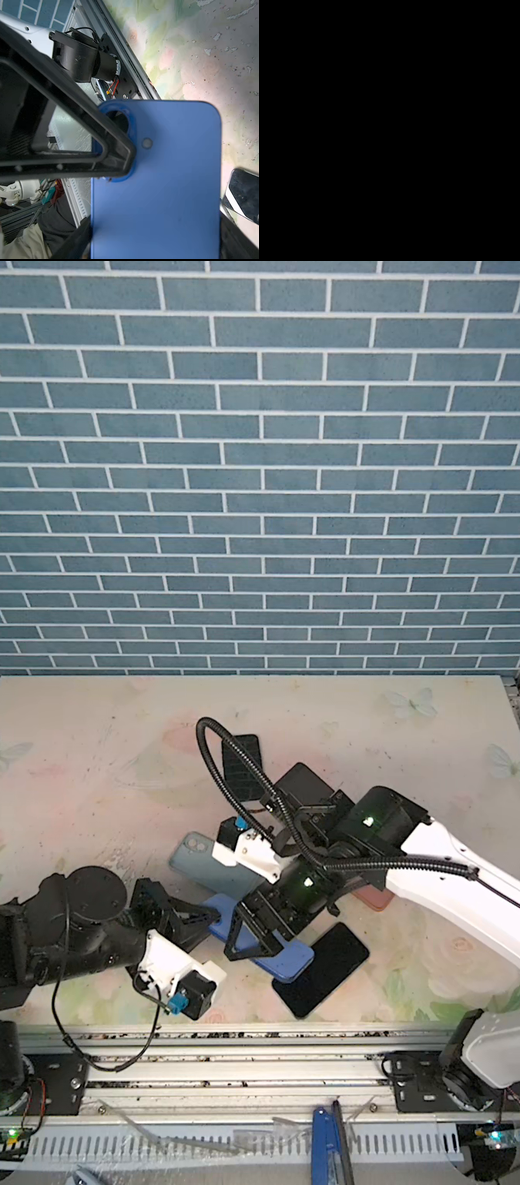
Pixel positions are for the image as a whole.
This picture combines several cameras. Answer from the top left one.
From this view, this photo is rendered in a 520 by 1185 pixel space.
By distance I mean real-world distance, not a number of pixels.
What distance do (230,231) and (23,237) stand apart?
1.089m

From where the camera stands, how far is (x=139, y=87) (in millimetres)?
363

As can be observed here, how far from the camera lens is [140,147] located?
8.1 centimetres

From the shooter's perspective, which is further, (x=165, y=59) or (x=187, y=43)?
(x=165, y=59)

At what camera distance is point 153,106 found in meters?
0.080

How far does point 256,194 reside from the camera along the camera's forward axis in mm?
201

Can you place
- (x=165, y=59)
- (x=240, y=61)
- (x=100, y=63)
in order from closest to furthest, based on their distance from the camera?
(x=240, y=61)
(x=165, y=59)
(x=100, y=63)

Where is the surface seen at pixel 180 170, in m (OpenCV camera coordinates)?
(0.029, 0.021, 0.077)

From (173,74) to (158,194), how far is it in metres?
0.272

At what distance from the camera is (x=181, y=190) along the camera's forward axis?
0.251ft

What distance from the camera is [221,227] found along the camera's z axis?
2.85 inches

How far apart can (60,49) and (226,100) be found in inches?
12.26

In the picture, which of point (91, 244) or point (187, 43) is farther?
point (187, 43)

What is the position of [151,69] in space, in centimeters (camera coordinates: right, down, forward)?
(5.4, -12.9, 33.7)

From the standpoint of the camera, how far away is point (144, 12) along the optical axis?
34.4 centimetres

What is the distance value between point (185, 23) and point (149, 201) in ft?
1.041

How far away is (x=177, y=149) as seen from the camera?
0.077 metres
